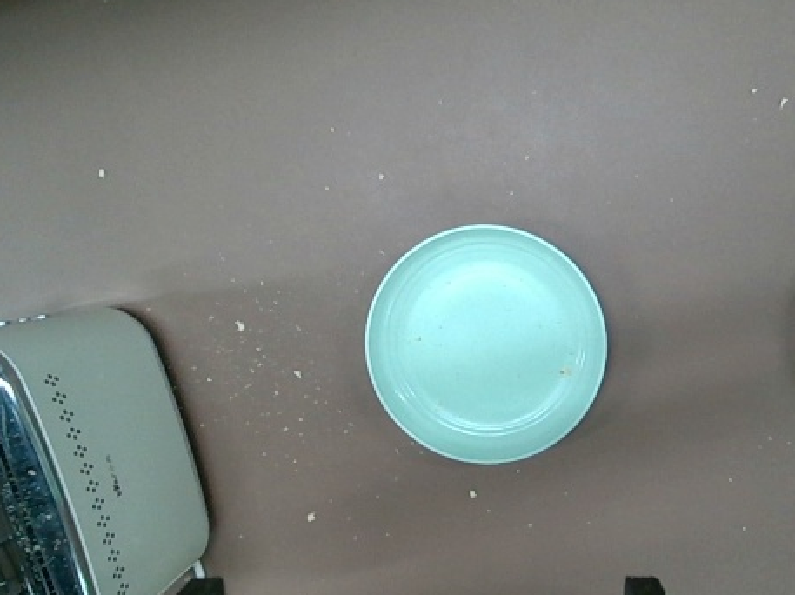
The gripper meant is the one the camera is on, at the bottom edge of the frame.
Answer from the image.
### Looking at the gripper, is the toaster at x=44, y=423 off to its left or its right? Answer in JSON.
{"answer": "left"}

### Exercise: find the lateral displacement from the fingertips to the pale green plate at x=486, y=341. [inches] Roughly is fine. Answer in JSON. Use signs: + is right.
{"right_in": 1}

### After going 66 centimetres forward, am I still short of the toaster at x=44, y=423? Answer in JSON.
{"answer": false}

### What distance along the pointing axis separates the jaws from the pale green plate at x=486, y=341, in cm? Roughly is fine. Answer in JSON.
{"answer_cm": 40}

